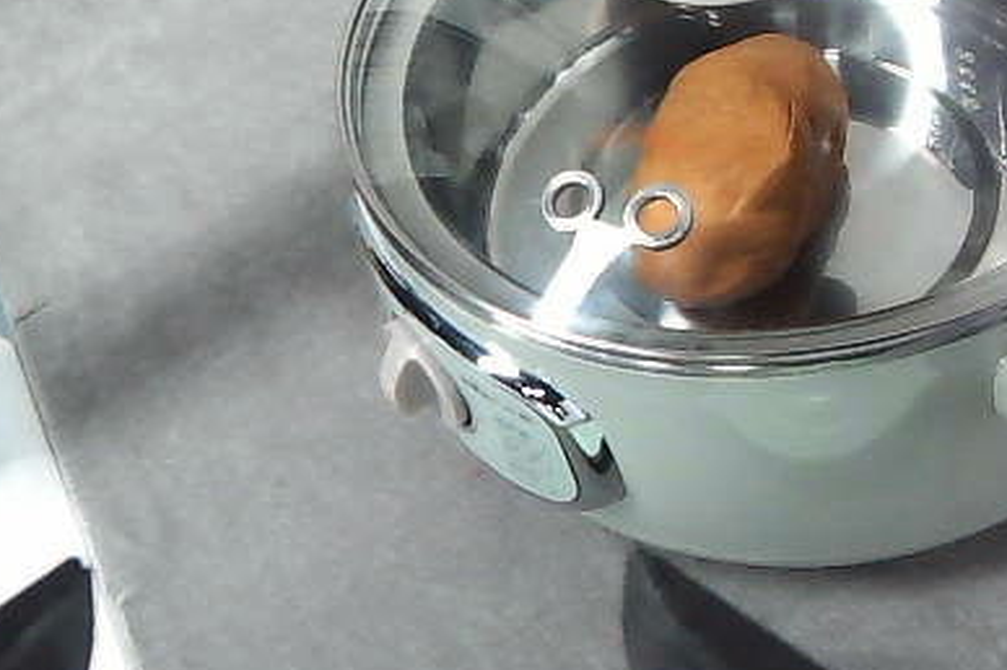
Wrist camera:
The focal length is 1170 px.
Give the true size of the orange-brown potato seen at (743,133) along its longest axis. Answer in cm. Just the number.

8.6

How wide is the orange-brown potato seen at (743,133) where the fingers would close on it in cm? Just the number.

5.9

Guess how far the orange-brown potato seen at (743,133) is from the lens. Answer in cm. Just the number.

34.0

